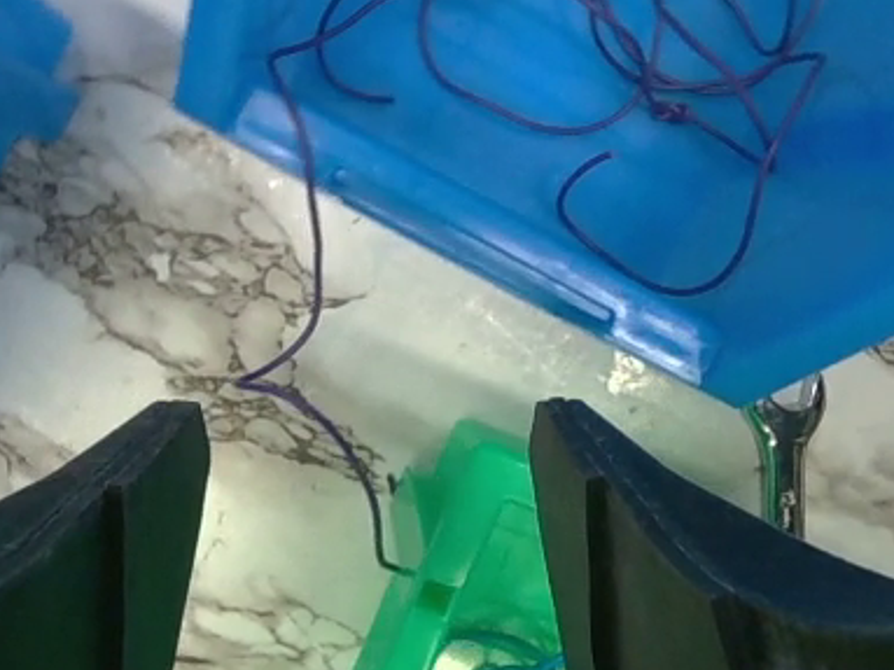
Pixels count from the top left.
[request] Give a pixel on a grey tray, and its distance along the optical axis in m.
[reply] not in the image
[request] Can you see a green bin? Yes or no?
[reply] yes
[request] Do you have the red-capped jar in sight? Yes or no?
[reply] no
